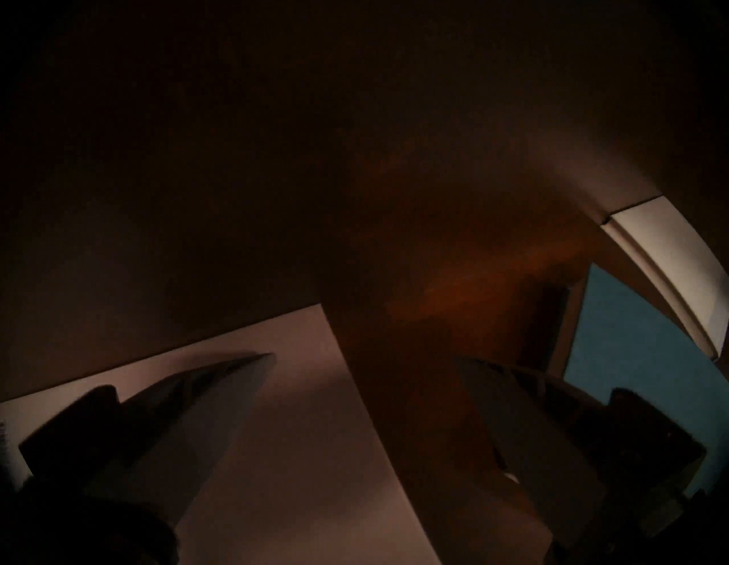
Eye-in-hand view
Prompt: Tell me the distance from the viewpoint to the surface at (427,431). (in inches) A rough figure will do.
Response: 6 in from the camera.

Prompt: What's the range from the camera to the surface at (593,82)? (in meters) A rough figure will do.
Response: Maybe 0.10 m.

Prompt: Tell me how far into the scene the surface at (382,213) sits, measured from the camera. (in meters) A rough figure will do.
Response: I'd say 0.12 m.

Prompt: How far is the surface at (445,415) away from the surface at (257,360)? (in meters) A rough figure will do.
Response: Looks like 0.11 m.

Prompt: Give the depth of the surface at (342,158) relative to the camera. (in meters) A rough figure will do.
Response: Somewhere near 0.09 m.

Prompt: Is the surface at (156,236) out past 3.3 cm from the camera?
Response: Yes

